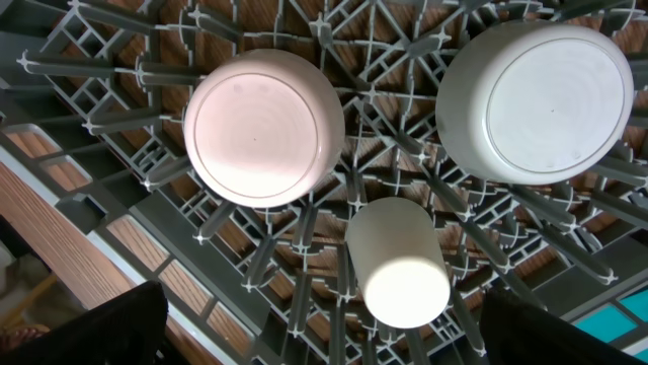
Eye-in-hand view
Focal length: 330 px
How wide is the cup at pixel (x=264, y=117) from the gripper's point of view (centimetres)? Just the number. 10.8
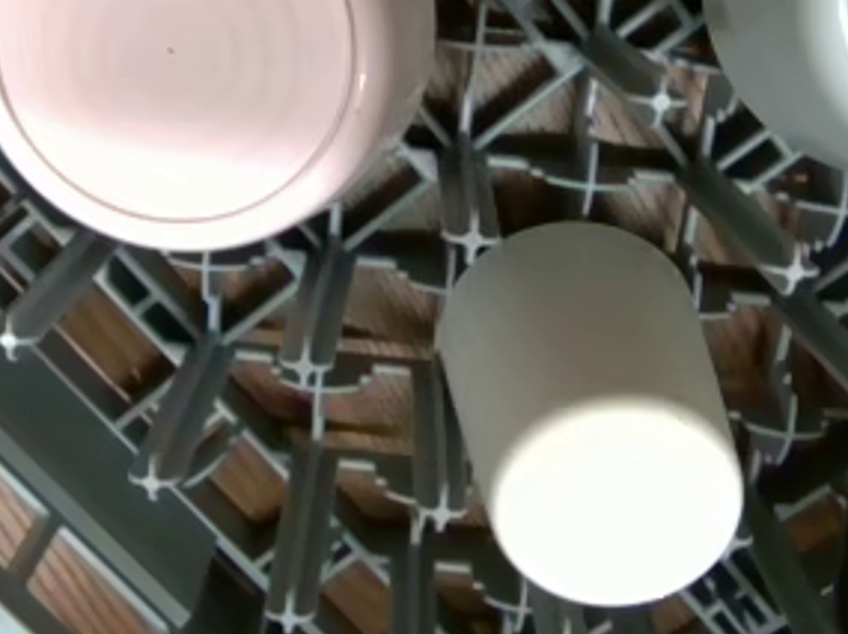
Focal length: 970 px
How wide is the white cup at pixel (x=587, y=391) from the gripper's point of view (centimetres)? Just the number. 6.0
